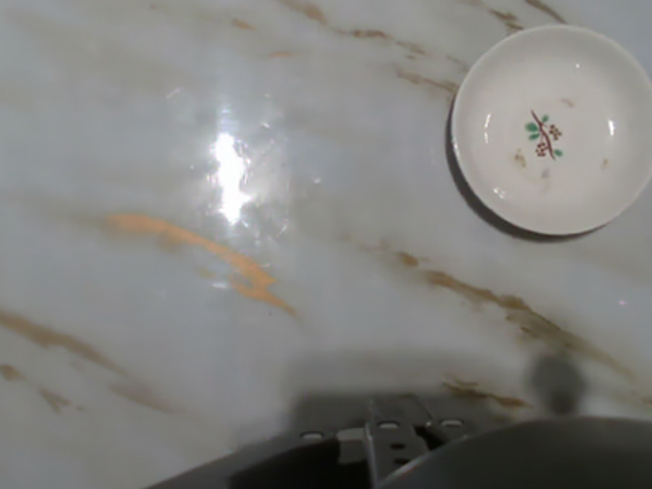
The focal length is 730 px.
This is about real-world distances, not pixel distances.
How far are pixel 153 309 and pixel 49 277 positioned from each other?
0.055 metres

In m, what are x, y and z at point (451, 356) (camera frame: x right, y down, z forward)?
(0.063, 0.056, 0.373)

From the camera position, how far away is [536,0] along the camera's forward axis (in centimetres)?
38.6

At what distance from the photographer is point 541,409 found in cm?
37.6

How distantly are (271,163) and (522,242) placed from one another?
134 millimetres

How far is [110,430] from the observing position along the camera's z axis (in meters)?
0.357

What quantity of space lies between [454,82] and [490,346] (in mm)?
136

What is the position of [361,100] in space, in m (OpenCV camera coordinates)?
(0.018, -0.074, 0.376)

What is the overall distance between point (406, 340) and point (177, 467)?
0.131 metres

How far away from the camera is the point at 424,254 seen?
0.375m

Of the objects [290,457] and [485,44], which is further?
[485,44]

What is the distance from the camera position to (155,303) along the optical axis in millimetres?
362

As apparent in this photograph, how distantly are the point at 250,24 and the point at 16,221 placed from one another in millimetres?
156

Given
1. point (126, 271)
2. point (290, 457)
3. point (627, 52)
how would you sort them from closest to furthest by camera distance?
1. point (290, 457)
2. point (126, 271)
3. point (627, 52)

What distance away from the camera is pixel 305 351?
1.206ft

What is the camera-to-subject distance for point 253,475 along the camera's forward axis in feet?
0.382

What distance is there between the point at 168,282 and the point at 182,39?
0.125 m

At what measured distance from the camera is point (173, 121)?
36.8 cm

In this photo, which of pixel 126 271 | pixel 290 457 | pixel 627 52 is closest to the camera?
pixel 290 457

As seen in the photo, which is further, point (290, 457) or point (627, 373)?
point (627, 373)

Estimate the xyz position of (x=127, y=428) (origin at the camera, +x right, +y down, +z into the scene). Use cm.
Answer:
(-9.9, 9.2, 35.8)

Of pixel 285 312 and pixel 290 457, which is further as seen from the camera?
pixel 285 312

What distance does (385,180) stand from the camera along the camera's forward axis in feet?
1.231
